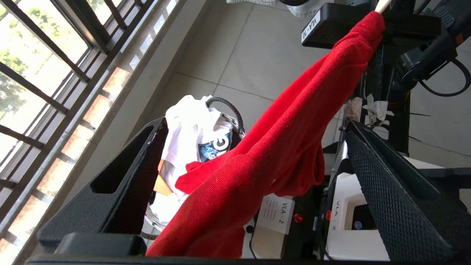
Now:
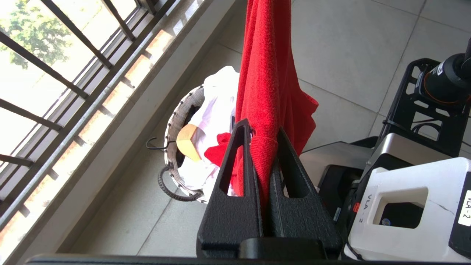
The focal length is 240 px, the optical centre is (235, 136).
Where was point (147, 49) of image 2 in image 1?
[104, 88]
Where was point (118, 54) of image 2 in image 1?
[73, 97]
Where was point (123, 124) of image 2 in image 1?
[87, 168]
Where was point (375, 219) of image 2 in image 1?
[346, 225]
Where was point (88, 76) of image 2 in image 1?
[42, 125]
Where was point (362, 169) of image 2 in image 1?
[329, 176]
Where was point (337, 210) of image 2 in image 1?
[315, 219]
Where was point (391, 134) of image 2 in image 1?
[347, 140]
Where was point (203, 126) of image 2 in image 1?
[171, 158]
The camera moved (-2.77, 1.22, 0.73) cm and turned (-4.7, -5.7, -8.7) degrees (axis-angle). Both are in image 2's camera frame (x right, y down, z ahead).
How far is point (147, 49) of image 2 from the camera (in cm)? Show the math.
In image 1: (104, 88)
Lens distortion: small
Corrected for the turn = (104, 88) rotated by (4.7, 5.7, 8.7) degrees = (141, 53)
Disparity in x = 141 - 147 = -6 px, too small to triangulate
Depth by eye ≈ 91.1 cm
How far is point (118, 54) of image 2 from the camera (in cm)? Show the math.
In image 1: (73, 97)
Lens distortion: small
Corrected for the turn = (73, 97) rotated by (4.7, 5.7, 8.7) degrees = (112, 58)
Disparity in x = 112 - 118 = -6 px, too small to triangulate
Depth by eye ≈ 84.1 cm
